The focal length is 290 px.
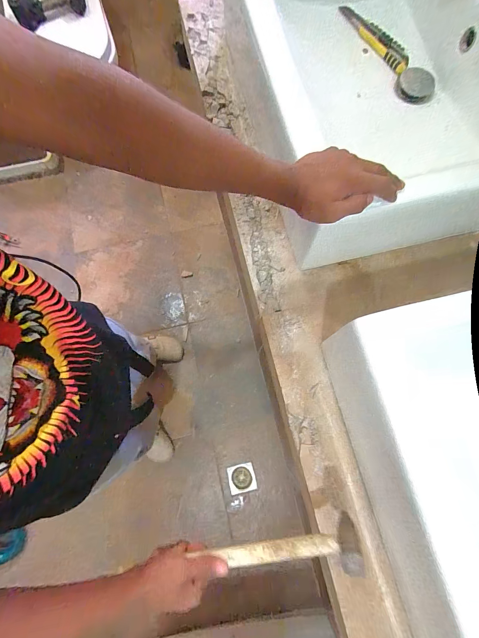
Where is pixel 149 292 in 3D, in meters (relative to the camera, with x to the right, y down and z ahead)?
(-0.421, -0.125, 1.358)

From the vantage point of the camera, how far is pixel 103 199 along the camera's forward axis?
1.49 meters

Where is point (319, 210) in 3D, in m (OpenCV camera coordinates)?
(0.093, -0.126, 0.337)

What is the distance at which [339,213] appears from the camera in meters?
0.34

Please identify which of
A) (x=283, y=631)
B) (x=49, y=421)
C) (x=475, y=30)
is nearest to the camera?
(x=49, y=421)

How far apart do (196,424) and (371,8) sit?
1.34m

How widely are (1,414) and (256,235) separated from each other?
43.3 centimetres

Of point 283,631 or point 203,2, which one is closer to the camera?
point 203,2

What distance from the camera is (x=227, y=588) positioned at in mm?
1144

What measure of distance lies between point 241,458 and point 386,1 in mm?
1412

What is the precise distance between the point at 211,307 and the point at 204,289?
91 millimetres

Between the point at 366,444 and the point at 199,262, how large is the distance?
44.07 inches

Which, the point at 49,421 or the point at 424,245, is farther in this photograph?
the point at 424,245

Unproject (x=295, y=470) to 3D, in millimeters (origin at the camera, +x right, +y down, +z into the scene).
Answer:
(219, 594, 1138)

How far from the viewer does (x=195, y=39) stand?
2.114 feet

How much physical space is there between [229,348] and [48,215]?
111.4 centimetres

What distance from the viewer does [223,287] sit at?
4.377ft

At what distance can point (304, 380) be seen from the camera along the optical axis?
1.517 feet

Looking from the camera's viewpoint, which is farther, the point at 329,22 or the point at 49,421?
the point at 329,22

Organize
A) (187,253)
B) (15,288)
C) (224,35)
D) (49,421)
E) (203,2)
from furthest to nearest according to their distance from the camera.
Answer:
(187,253)
(203,2)
(224,35)
(49,421)
(15,288)

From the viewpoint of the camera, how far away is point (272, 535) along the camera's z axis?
1.10m

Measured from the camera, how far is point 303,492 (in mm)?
1138

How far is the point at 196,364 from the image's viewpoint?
1.30 metres
